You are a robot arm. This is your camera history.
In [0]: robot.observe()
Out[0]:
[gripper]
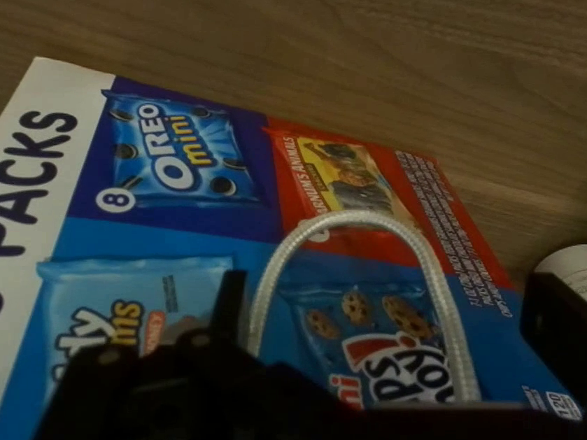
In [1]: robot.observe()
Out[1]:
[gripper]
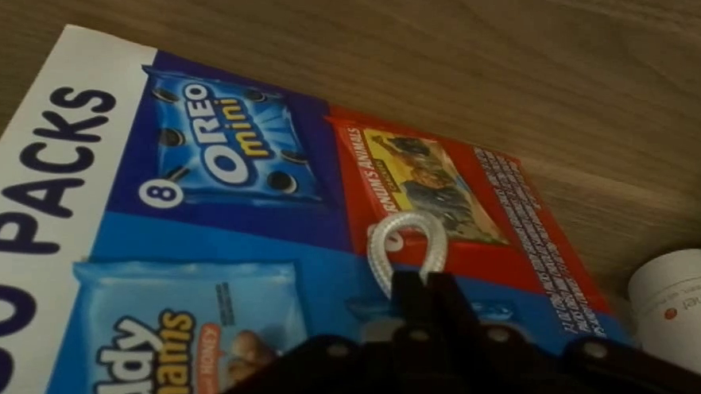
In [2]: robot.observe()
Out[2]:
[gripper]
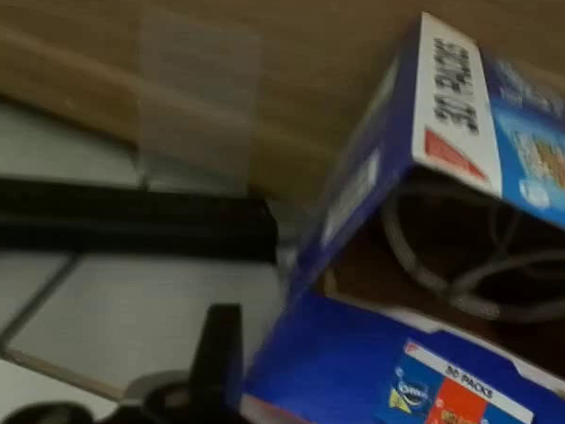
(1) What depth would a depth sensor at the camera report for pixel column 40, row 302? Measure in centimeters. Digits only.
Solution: 43.0
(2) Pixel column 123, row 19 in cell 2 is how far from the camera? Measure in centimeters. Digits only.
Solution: 53.4
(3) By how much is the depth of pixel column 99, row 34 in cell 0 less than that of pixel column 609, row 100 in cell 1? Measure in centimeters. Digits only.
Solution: 4.5
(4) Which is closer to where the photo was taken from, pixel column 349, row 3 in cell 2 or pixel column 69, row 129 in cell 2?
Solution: pixel column 349, row 3 in cell 2
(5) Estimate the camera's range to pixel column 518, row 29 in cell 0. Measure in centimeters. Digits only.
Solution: 27.5
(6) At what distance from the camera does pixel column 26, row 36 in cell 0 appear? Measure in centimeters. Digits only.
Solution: 26.2
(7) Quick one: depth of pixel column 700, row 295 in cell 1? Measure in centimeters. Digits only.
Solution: 34.0
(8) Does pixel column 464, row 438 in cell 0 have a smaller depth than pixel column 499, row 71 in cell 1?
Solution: Yes
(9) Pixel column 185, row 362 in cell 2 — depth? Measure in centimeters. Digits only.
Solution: 42.2
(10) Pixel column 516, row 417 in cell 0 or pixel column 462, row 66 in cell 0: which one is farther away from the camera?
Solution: pixel column 462, row 66 in cell 0
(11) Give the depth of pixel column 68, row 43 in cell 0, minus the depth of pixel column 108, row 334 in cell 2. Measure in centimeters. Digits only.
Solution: -15.8
